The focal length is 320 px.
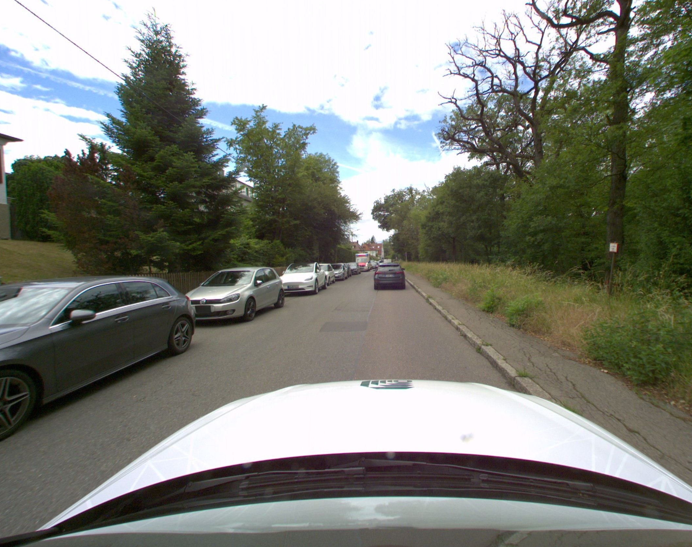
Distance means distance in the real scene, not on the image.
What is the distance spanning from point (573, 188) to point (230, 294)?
13.2m

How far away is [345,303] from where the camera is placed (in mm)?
11709

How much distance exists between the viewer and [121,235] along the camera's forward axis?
11016mm

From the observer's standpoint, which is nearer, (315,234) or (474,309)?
(474,309)

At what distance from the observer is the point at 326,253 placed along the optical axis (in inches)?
1592

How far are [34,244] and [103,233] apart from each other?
17.9ft

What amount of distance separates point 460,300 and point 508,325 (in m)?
4.00

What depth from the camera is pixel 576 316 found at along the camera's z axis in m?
5.22

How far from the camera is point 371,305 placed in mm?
11043

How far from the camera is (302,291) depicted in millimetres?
15468

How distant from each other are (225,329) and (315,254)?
22367mm

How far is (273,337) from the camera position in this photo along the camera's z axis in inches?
267

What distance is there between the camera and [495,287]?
1036 centimetres

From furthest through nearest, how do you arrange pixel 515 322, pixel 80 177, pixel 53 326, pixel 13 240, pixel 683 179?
1. pixel 13 240
2. pixel 80 177
3. pixel 683 179
4. pixel 515 322
5. pixel 53 326

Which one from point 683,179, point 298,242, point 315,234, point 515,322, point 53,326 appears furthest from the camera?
point 315,234

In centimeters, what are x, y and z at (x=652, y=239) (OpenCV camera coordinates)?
(833, -90, 765)

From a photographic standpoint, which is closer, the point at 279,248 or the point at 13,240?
the point at 13,240

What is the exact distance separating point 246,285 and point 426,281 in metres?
13.5

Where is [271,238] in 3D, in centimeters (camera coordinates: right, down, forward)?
(-578, -272, 2579)

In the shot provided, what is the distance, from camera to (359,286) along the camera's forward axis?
768 inches

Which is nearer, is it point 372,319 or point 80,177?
point 372,319

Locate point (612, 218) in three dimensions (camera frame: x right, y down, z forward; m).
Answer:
(11.70, -2.37, 12.54)

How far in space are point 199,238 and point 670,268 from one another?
15134 millimetres
